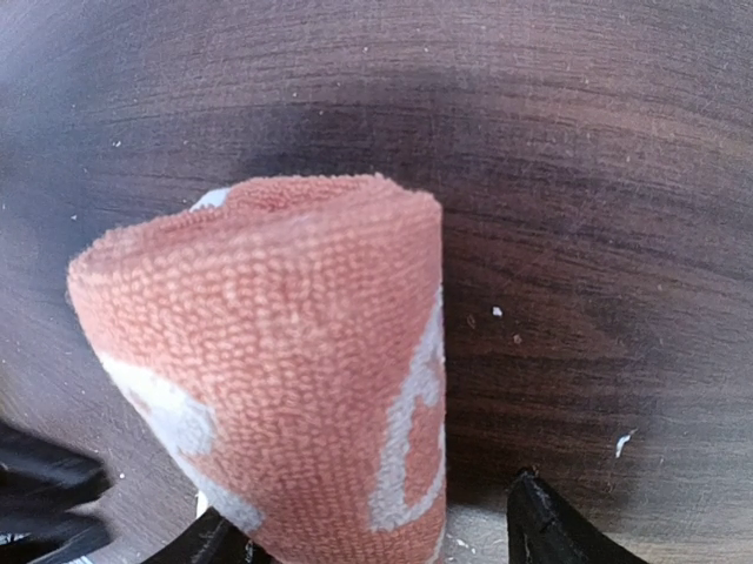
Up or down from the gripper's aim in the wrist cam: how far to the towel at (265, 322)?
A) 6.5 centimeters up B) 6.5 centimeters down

A

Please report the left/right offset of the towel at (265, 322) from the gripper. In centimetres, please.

1.5 centimeters left

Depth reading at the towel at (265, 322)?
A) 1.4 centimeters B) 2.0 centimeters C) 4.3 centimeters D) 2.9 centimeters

C

